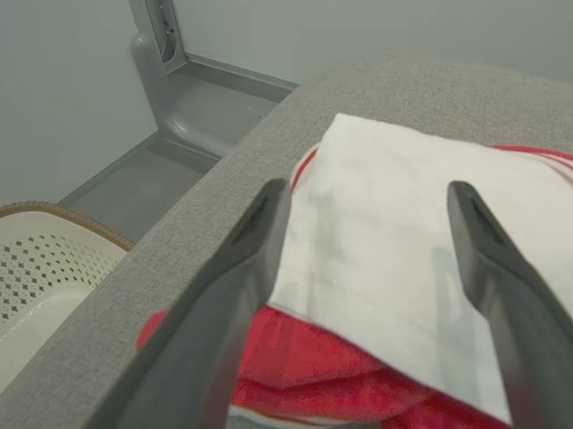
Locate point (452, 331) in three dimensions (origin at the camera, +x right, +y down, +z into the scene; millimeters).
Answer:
(43, 31, 99)

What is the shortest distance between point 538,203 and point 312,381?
82mm

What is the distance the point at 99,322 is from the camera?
0.621ft

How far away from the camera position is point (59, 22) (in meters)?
0.502

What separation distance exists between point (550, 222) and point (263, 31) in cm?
77.5

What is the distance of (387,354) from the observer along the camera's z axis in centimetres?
10.0

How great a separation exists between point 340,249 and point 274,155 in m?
0.144

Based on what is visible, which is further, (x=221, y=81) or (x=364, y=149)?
(x=221, y=81)

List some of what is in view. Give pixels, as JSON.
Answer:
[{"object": "metal post", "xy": [151, 32]}]

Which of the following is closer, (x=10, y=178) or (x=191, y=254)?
(x=191, y=254)

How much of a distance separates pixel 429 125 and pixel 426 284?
173mm

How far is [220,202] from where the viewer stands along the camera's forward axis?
0.229 meters

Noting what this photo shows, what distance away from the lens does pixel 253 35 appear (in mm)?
794

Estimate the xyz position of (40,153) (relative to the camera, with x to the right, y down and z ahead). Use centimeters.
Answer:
(-31.8, -8.2, 56.1)

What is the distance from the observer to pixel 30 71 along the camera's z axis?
502mm

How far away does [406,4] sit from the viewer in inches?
22.88

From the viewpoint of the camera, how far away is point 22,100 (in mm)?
509

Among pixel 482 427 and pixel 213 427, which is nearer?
pixel 213 427
